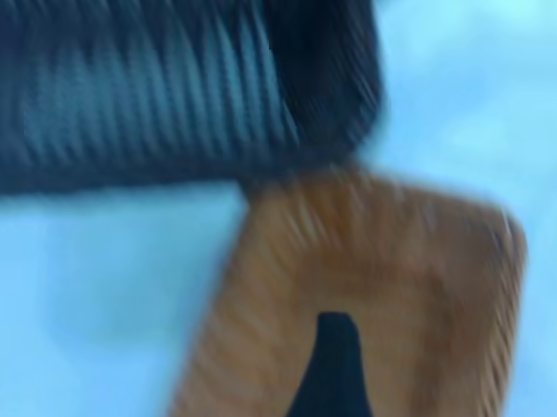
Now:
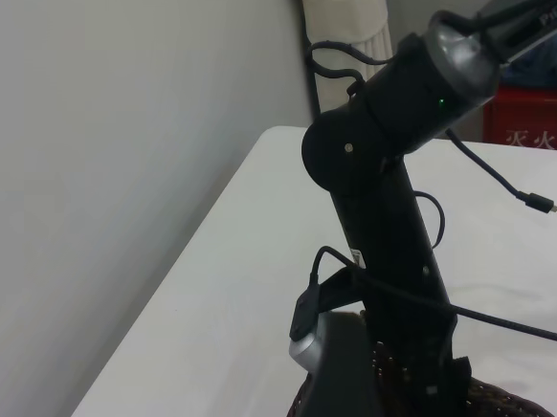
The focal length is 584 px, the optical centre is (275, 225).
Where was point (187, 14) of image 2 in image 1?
out of view
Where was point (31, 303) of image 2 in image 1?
out of view
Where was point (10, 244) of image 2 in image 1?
out of view
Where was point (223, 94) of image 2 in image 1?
out of view
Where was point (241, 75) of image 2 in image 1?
out of view
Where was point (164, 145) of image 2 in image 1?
out of view
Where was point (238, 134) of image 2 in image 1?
out of view
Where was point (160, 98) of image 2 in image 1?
out of view
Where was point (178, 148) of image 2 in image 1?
out of view
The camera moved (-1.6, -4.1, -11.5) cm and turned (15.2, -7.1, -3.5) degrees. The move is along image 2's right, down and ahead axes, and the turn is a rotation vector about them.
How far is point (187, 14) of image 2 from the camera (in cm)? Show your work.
In image 1: out of view, so can't triangulate
Depth by eye ≈ 89.2 cm
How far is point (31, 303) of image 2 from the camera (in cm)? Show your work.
In image 1: out of view, so can't triangulate
Depth by eye ≈ 72.2 cm
